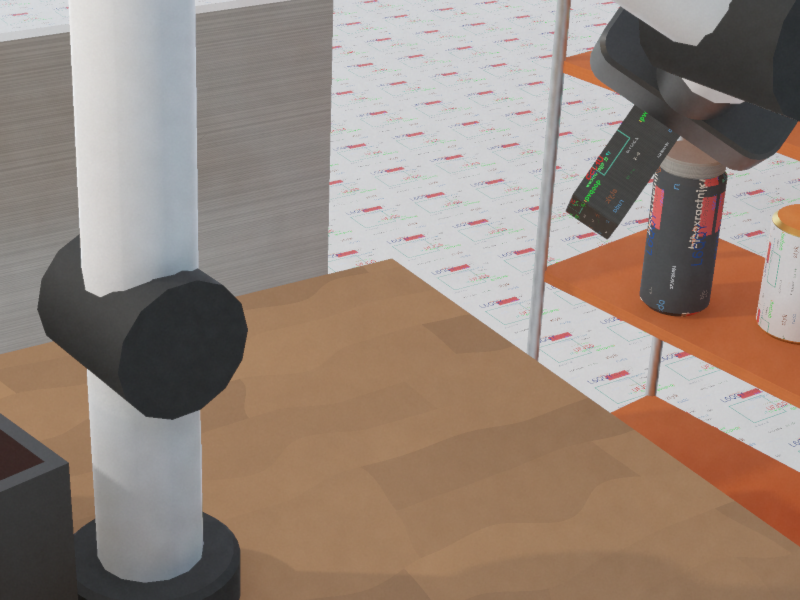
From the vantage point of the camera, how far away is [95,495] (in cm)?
90.9

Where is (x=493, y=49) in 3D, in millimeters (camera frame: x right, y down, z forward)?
(249, -668, 4221)

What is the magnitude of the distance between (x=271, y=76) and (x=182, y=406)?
600mm

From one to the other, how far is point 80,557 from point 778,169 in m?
2.843

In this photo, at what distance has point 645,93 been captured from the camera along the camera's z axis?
0.966m

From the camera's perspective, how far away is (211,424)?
44.58 inches

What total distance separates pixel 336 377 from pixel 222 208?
288mm

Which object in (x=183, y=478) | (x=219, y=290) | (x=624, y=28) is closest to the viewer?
(x=219, y=290)

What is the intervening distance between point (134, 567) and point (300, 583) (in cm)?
11.4

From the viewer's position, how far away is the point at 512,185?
3398mm

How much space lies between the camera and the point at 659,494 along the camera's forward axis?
1075 mm

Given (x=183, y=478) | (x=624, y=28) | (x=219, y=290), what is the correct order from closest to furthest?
(x=219, y=290) → (x=183, y=478) → (x=624, y=28)

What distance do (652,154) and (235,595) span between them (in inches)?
15.77

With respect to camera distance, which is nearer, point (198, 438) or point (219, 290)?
point (219, 290)

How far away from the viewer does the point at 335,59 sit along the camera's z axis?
409.6 centimetres

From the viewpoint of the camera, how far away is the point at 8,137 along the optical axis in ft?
4.202

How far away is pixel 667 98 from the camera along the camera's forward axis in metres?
0.941

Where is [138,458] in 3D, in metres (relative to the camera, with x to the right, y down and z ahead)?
(-0.144, 0.087, 0.873)

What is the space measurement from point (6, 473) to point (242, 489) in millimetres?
272

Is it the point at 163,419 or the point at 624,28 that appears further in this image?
the point at 624,28

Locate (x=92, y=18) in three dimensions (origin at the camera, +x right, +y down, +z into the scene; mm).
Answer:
(-148, -136, 764)

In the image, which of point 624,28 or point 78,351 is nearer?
point 78,351

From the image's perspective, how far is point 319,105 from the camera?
1436 millimetres
